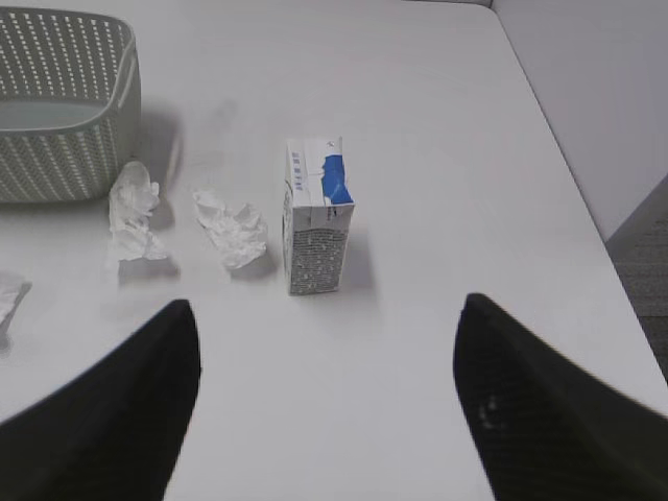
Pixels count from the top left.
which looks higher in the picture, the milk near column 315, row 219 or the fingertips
the milk near column 315, row 219
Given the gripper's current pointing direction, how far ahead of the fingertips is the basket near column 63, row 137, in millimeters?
about 256 millimeters
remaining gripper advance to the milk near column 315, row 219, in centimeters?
about 19.7 centimeters
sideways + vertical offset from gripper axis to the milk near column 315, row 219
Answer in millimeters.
left: 6 millimeters and down: 53 millimeters
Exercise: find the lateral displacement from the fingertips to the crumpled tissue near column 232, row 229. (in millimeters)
left: 71 millimeters
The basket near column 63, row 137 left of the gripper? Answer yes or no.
yes
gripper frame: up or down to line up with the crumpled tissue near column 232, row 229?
down
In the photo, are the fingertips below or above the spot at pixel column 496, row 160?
below
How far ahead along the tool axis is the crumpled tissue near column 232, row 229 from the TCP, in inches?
about 10.2 inches
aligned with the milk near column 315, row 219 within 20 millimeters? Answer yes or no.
no
